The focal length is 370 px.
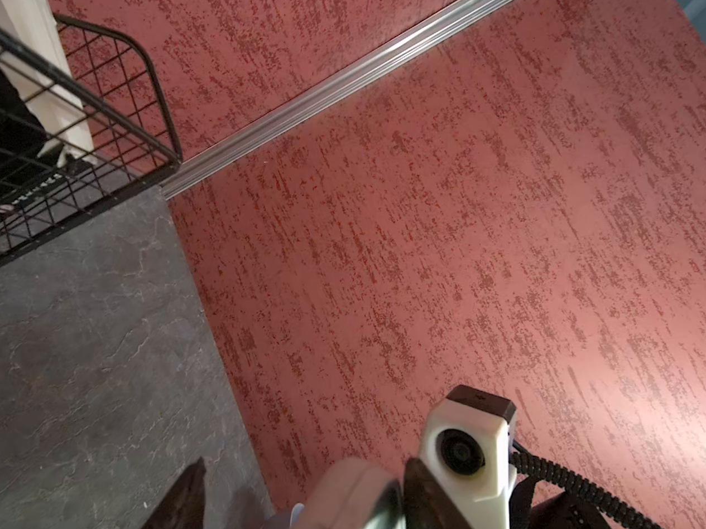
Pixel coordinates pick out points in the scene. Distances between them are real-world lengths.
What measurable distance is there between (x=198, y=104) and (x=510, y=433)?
0.60 metres

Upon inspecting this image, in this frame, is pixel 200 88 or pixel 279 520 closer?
pixel 279 520

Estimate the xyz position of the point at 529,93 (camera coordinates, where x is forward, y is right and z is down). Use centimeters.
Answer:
(70.4, 29.9, -27.9)

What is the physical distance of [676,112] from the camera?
686 millimetres

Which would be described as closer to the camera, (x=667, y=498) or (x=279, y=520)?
(x=279, y=520)

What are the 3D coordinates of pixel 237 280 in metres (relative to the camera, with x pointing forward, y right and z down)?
(0.715, -0.231, 0.029)

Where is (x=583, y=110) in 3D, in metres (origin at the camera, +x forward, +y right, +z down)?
(0.696, 0.381, -0.243)

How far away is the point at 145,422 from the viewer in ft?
1.32

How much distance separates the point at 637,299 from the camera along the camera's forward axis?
66.4 cm

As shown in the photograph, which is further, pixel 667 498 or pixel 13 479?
pixel 667 498

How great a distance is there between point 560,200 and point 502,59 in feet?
0.83

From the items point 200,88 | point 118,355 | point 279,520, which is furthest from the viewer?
point 200,88

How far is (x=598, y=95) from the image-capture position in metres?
0.70

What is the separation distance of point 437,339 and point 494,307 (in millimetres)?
106

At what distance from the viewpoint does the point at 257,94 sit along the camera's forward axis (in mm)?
639

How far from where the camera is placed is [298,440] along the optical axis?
68.1cm

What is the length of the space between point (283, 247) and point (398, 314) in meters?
0.24

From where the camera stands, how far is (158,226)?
0.61 meters

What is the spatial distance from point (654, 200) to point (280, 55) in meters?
0.64

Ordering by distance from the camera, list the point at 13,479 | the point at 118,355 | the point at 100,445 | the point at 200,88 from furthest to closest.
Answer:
the point at 200,88
the point at 118,355
the point at 100,445
the point at 13,479

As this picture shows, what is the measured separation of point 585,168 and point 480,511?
25.83 inches

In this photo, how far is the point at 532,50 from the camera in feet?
2.33

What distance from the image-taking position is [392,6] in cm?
61.2
